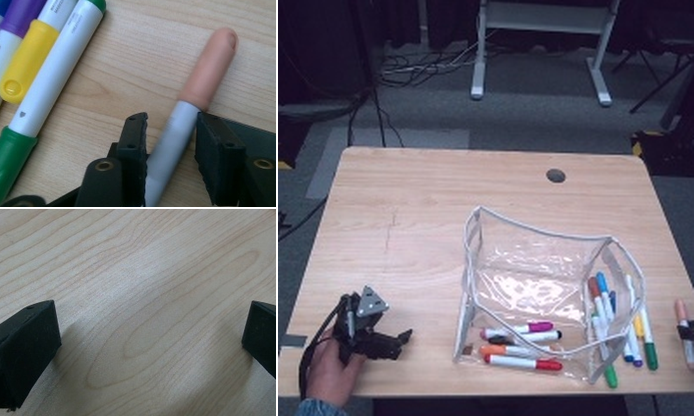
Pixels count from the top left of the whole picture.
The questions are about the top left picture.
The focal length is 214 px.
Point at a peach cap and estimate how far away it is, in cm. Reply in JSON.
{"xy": [209, 71], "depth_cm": 11.4}
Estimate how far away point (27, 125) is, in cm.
11.0
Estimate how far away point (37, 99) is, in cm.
11.2
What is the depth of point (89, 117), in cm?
12.3
